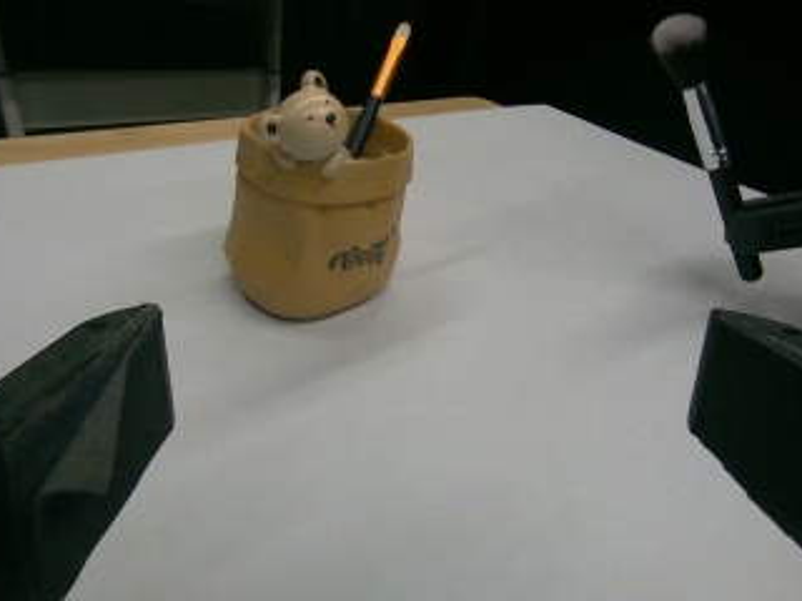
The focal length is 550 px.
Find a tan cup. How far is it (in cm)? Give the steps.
Location: (314, 236)
Edge pixels: (234, 204), (396, 226)
Span in the image = √((396 - 234)² + (226 - 204)²) = 163 px
True span ≈ 7.3 cm
Distance = focal length · true span / span in the image = 550 · 7.3 / 163 = 24.6 cm
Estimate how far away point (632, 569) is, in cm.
17.6
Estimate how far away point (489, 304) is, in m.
0.289
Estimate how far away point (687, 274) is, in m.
0.351
